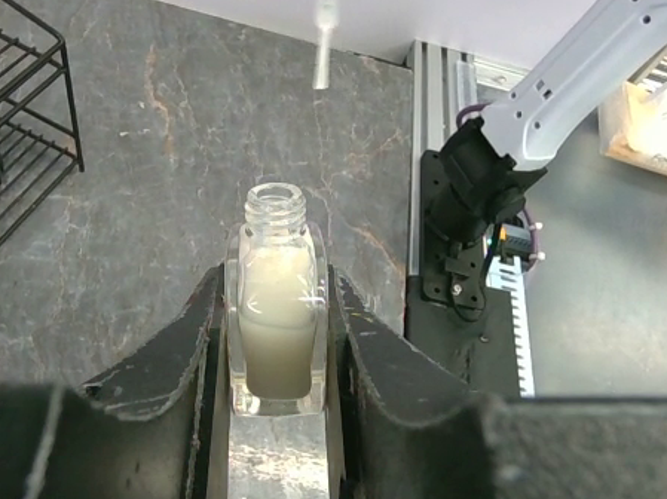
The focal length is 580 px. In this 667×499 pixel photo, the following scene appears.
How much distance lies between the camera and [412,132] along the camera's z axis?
725mm

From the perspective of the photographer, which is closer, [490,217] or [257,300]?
[257,300]

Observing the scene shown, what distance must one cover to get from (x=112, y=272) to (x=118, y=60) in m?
0.28

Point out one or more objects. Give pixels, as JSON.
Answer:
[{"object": "rack", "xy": [30, 51]}]

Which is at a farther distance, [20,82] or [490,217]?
[490,217]

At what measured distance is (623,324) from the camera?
659 millimetres

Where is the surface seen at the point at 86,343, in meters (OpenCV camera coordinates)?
(-0.211, 0.081, 0.488)

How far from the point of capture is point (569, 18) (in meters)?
0.77

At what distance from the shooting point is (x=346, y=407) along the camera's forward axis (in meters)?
0.10

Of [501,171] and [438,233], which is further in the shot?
[438,233]

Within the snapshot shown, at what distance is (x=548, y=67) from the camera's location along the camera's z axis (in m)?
0.47

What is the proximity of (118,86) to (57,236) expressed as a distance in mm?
206

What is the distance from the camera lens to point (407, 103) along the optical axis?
2.461ft

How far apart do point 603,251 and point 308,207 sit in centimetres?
35.8

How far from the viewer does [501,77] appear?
32.34 inches

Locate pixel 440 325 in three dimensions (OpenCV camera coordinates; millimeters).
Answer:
(105, 75, 591)

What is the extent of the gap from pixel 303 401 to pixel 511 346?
20.30 inches

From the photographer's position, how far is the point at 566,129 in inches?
19.36
